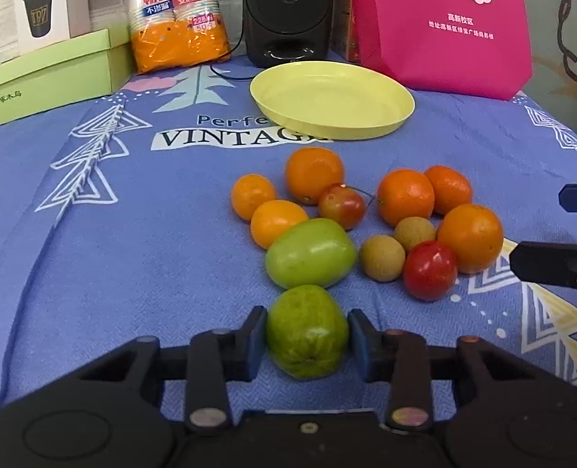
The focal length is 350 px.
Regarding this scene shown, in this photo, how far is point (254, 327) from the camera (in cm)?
12.4

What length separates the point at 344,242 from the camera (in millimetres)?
178

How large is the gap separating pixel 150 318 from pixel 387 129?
0.870 feet

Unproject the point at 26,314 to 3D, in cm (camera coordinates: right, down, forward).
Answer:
(-16.1, 4.9, 16.1)

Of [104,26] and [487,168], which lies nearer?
[487,168]

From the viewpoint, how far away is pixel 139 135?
0.32 metres

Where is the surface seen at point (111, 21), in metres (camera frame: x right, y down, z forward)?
(-0.313, -0.365, 0.455)

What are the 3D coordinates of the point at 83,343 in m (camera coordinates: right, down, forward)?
(-0.111, 0.058, 0.154)

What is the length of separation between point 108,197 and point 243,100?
0.20 meters

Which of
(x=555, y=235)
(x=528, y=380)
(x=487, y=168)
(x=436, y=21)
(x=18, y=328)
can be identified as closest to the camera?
(x=528, y=380)

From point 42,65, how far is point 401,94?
1.583 ft

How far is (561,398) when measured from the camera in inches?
1.95

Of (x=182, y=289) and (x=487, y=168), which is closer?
(x=182, y=289)

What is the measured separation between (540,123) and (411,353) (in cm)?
50.3

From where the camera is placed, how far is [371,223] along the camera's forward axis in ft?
0.75

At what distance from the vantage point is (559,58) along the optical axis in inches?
24.13

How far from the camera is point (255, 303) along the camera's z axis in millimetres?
180

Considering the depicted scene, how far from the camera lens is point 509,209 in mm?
242

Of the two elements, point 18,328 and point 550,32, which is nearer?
point 18,328

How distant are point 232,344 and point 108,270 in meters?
0.13

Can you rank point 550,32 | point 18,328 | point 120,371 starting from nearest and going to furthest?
1. point 120,371
2. point 18,328
3. point 550,32

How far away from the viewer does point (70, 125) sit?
1.110ft

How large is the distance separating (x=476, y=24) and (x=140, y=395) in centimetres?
58.0
